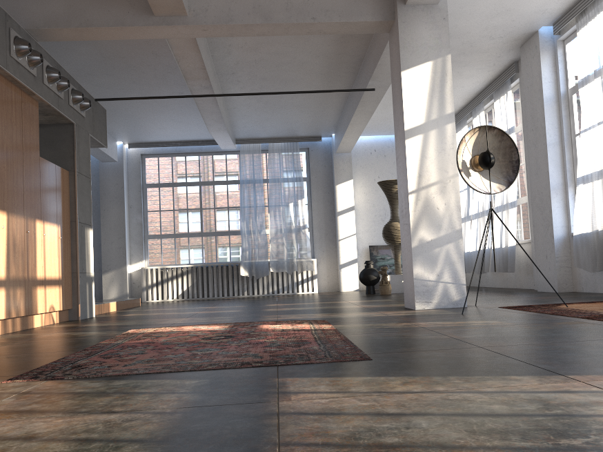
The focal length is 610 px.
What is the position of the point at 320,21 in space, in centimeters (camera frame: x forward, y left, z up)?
(712, -22, 236)

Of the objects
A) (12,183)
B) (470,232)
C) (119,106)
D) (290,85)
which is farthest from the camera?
(470,232)

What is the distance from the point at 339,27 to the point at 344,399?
19.6 ft

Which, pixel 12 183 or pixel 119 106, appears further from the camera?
pixel 119 106

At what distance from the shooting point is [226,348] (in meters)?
3.85

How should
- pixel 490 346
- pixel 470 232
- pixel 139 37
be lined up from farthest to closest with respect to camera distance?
pixel 470 232 > pixel 139 37 > pixel 490 346

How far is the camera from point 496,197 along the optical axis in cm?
1168

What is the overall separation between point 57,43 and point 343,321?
625 cm

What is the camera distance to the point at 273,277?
599 inches

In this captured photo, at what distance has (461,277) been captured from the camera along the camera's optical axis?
6.77m

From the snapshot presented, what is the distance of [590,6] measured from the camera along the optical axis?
8.07m

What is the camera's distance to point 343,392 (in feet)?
7.36

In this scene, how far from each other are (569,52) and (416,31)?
11.4ft

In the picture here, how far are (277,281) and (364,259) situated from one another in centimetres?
234

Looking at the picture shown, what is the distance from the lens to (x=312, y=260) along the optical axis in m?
15.6

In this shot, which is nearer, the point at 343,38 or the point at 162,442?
the point at 162,442

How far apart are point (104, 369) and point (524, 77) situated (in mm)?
8649

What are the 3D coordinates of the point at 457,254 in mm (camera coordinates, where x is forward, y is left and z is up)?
(6787, -1749, -325)

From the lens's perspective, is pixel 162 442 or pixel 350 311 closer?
pixel 162 442

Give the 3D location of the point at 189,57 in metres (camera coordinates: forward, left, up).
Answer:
(8.43, 1.53, 2.30)

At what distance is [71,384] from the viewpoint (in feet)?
9.18

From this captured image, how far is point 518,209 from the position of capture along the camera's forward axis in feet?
37.4

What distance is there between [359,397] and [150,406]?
75 centimetres
